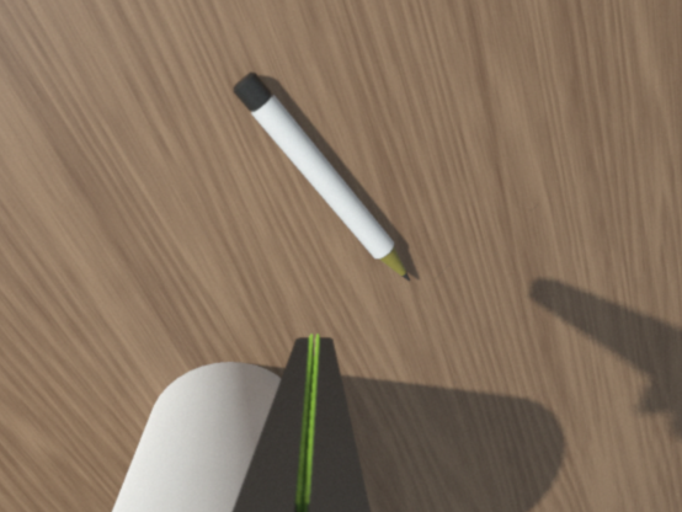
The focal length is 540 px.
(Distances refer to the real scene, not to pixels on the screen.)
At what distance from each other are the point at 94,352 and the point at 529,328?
0.183m

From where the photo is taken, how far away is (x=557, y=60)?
197 millimetres

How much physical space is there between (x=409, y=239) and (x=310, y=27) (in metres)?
0.085

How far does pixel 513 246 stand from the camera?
0.224 meters

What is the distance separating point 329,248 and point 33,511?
0.166 meters

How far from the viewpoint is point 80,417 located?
0.213 meters

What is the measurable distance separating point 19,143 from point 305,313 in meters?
0.114

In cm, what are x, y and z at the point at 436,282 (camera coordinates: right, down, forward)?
(4.0, 1.1, 22.3)

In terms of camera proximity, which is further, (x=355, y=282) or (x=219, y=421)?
(x=355, y=282)

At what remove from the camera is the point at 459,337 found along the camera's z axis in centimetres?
23.6

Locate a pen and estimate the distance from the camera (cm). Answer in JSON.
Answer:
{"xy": [316, 169], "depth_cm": 18.4}

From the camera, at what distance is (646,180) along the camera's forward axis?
0.225m

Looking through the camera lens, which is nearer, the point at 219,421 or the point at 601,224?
the point at 219,421

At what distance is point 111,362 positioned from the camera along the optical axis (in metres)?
0.207

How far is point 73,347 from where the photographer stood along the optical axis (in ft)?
0.660

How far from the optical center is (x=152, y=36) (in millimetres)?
168

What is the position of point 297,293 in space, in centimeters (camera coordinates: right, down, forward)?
(-1.7, 1.5, 21.2)

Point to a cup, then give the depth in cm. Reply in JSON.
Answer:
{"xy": [191, 464], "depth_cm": 15.6}
